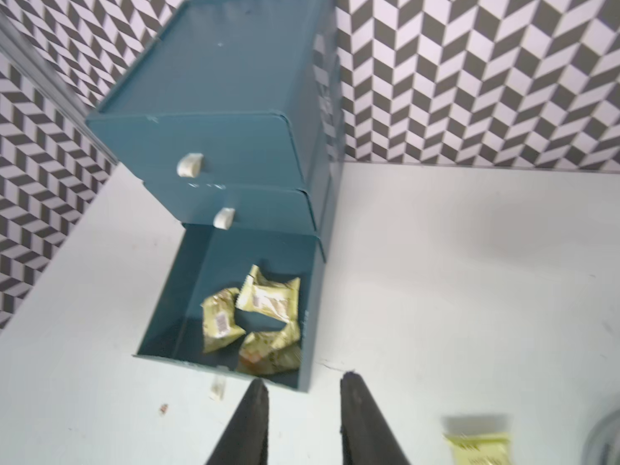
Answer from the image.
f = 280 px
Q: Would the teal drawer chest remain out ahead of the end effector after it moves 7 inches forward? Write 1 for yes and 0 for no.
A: 0
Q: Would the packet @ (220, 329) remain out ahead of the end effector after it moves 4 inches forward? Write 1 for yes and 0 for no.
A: 1
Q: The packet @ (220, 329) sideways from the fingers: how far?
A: left by 3.1 inches
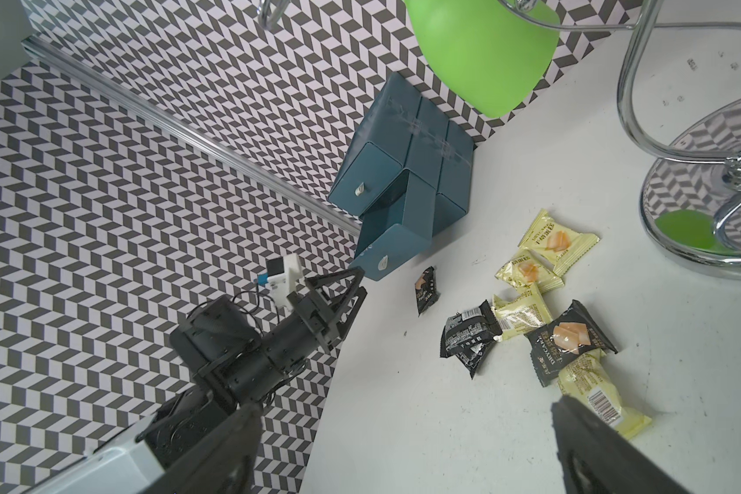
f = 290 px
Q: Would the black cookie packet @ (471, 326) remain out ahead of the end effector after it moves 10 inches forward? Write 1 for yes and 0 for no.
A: 0
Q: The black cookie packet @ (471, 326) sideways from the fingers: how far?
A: right by 3.8 inches
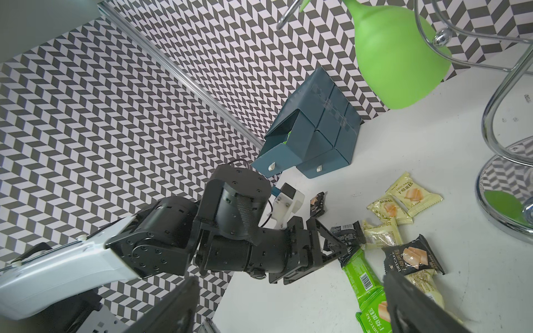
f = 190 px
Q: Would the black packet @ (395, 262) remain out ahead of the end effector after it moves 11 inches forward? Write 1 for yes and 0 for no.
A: 0
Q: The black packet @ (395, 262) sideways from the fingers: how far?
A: right by 6.8 inches
